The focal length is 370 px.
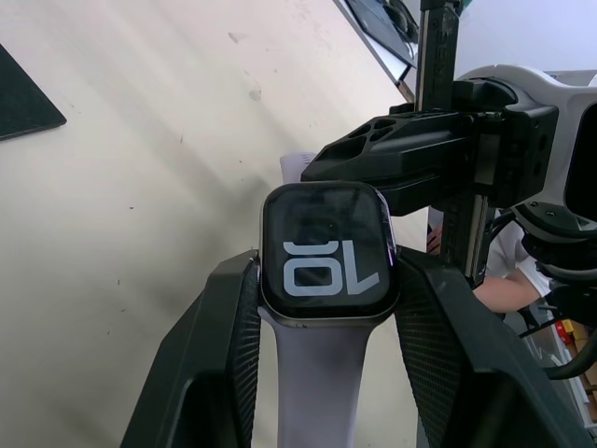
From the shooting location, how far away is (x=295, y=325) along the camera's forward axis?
86 mm

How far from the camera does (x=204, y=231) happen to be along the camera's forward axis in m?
0.178

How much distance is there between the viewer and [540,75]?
139 mm

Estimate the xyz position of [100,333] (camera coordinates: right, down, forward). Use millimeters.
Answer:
(-66, 39, 125)

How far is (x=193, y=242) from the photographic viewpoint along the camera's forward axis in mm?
171

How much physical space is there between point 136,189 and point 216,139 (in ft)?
0.226

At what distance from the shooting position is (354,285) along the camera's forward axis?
0.284 feet

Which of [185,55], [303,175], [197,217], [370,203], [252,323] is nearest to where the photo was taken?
[252,323]

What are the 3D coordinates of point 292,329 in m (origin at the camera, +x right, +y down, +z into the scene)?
(0.000, 0.026, 0.088)

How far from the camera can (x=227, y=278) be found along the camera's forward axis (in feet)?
0.259

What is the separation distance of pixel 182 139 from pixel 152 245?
0.068 metres

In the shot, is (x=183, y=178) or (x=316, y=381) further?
(x=183, y=178)

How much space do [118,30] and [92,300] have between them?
0.153m

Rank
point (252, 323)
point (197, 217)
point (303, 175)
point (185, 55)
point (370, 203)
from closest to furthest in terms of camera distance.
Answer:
point (252, 323) → point (370, 203) → point (303, 175) → point (197, 217) → point (185, 55)

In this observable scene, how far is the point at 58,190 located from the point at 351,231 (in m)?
0.112

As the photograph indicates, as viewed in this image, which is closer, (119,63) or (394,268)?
(394,268)

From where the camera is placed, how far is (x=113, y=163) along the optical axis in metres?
0.159

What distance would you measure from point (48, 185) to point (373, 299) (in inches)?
4.90

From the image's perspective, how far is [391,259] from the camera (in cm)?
9.1

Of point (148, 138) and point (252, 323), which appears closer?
point (252, 323)

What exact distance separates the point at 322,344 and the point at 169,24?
231 millimetres

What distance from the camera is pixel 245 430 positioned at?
68 millimetres

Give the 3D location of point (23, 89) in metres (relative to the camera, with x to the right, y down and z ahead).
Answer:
(-0.106, -0.053, 0.144)
